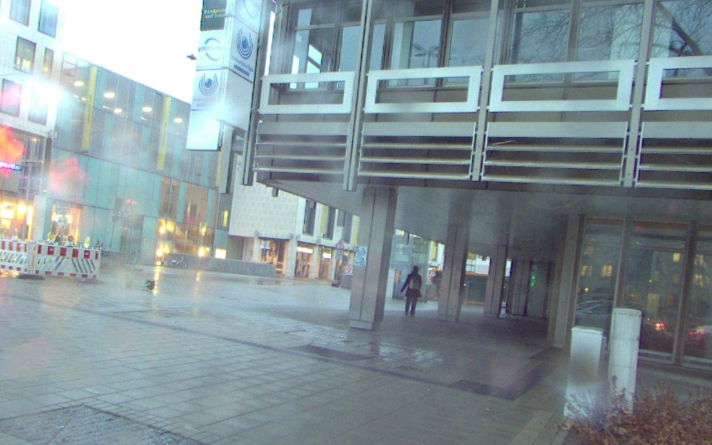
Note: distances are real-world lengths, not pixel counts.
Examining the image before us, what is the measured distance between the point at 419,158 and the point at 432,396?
19.7ft

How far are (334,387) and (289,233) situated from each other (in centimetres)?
6817

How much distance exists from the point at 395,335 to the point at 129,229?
1027 centimetres

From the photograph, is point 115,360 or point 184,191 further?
point 184,191

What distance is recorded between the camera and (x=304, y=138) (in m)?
14.8

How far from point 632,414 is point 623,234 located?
361 inches

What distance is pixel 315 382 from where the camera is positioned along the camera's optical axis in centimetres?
749

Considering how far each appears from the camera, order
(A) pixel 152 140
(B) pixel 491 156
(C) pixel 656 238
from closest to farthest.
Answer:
(B) pixel 491 156
(C) pixel 656 238
(A) pixel 152 140

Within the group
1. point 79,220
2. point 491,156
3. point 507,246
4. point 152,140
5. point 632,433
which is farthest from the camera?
point 152,140

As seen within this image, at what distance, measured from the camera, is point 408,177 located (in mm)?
12535

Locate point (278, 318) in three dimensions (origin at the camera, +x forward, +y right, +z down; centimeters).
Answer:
(1456, -180, 215)

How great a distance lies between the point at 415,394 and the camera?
25.3 ft

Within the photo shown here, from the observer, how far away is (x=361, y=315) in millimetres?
14191

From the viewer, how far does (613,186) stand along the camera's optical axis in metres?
11.2

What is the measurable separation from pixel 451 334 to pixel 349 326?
2.67 meters

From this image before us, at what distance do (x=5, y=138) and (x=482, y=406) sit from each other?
179 ft

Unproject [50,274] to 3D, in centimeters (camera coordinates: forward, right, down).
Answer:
(1859, -934, 151)

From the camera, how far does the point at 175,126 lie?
6965 centimetres

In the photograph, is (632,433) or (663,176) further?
(663,176)

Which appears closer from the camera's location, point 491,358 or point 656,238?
point 491,358

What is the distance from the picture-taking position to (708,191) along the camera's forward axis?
1099 centimetres

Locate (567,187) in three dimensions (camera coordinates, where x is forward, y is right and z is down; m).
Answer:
(12.49, 3.92, -0.61)

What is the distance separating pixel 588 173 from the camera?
12368 mm
